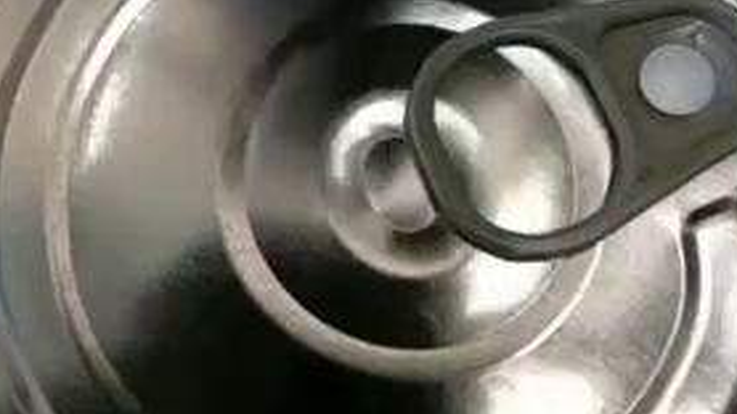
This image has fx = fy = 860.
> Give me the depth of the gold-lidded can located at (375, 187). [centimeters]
Close to 8 centimeters.
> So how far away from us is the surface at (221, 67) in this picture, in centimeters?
Looks like 8 centimeters.
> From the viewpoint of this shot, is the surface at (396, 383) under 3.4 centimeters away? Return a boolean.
false
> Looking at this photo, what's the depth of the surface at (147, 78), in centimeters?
Depth: 8 centimeters.
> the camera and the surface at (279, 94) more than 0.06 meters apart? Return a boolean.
true
